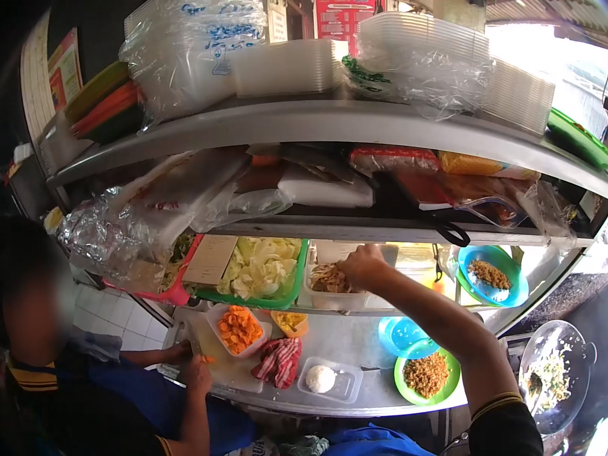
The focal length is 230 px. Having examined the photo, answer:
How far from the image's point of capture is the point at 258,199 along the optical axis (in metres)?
0.269

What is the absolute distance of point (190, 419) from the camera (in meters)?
0.362

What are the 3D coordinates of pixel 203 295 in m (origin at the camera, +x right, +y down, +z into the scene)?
(-0.223, 0.144, 0.465)

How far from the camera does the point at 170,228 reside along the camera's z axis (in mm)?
222

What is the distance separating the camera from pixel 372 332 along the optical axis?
680 millimetres

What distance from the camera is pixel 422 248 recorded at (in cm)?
74.3

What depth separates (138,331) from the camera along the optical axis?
4.775 ft

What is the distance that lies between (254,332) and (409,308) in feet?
1.757

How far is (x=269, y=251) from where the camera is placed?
1.549ft

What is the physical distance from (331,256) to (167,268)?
1.356 feet

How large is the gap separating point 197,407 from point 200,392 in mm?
56

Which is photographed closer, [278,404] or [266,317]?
[278,404]

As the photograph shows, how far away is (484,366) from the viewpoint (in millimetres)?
202

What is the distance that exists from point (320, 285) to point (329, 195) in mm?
269

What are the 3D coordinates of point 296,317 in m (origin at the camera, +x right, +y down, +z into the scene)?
(-0.029, 0.303, 0.753)

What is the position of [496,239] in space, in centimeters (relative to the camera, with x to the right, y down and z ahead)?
(25.0, 1.3, 22.8)

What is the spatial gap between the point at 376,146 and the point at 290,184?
121 mm

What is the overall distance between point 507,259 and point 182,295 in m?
0.795

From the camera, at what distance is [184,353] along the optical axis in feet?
1.992
